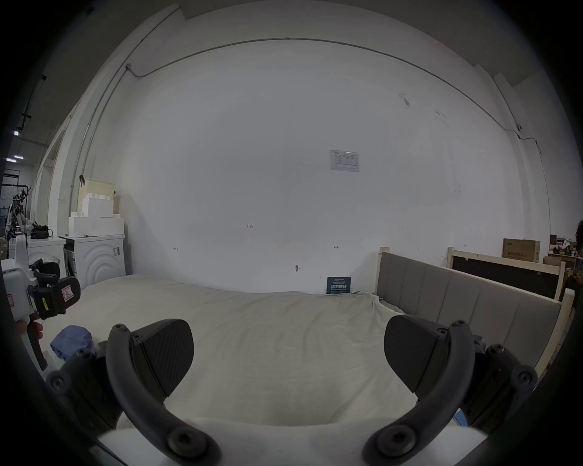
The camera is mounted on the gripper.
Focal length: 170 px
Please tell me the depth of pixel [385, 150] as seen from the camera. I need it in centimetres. Approximately 115.9 centimetres.
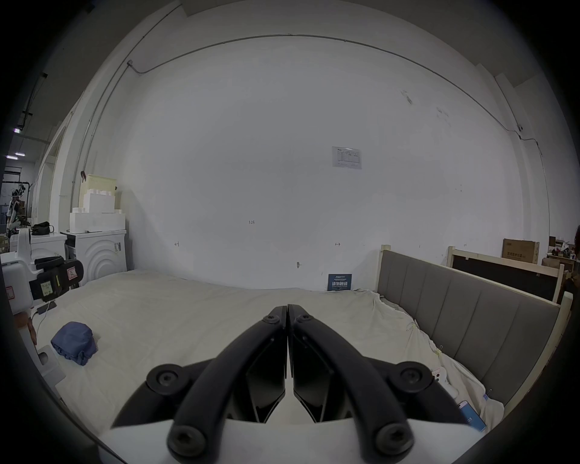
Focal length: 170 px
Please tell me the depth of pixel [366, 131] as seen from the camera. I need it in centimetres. Approximately 112.8 centimetres.
